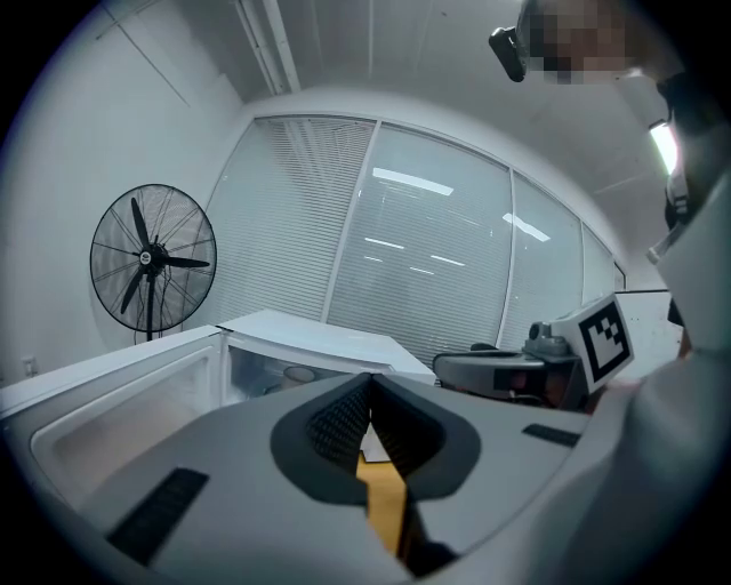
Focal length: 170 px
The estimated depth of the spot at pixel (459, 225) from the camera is 37.6 in.
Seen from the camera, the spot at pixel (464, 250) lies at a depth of 37.4 in.
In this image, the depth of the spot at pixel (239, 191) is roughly 37.1 in.
